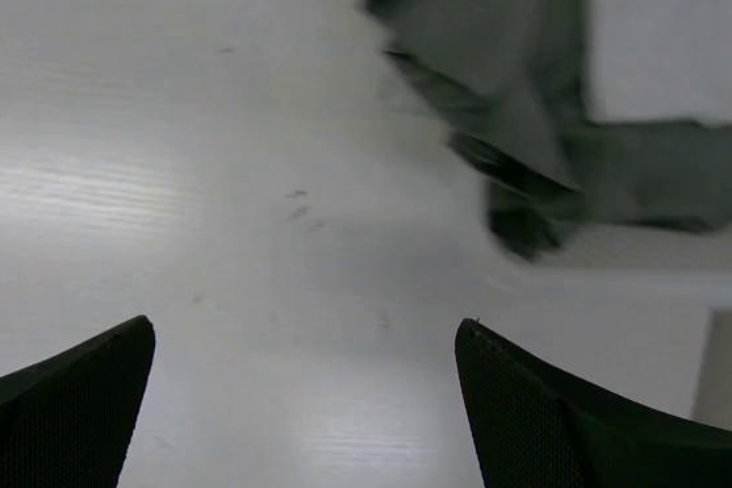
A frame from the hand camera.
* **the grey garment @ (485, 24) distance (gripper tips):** 13.3 cm
